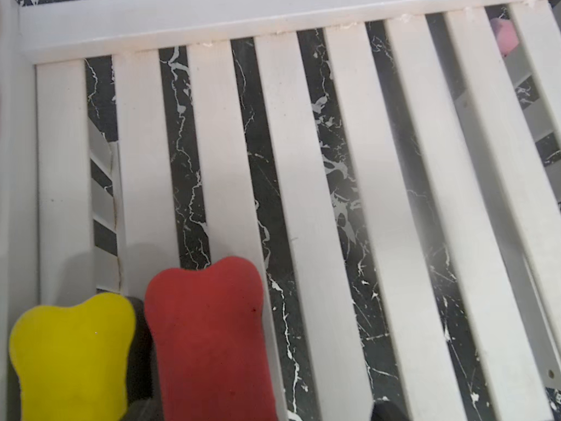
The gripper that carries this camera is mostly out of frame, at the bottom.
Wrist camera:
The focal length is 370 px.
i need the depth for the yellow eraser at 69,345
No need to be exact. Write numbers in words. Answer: Eleven centimetres
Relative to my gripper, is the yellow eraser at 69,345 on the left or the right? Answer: Left
